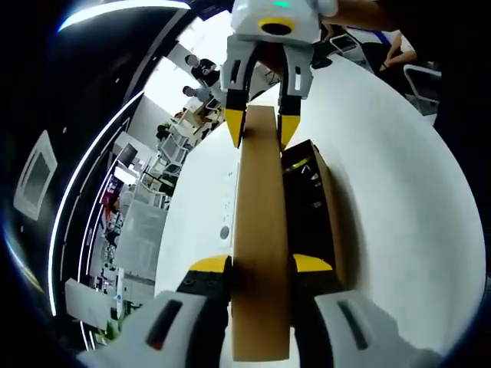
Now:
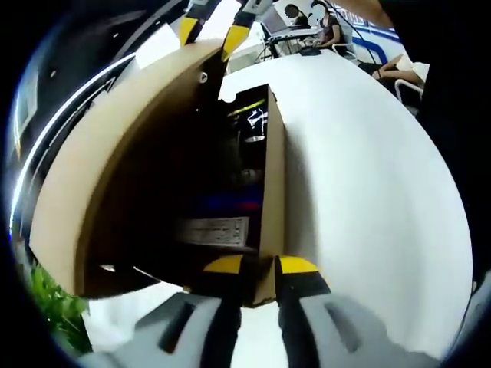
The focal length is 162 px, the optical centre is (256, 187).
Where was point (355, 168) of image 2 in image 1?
[392, 206]
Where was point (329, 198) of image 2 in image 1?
[374, 236]
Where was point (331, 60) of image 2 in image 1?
[345, 71]
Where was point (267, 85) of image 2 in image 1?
[309, 141]
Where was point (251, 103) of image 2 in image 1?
[298, 160]
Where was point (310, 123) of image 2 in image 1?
[350, 164]
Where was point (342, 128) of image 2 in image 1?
[378, 165]
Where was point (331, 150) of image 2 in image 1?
[372, 192]
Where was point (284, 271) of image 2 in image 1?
on the gripper
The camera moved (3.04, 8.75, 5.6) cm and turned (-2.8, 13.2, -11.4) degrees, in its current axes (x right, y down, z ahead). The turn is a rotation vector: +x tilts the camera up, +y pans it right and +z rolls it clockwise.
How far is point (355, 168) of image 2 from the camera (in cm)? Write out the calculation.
In image 1: (392, 206)
Lens distortion: too large to triangulate
Depth ~ 19.2 cm
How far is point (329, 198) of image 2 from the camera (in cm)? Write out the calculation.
In image 1: (374, 236)
Lens distortion: too large to triangulate
Depth ~ 18.7 cm
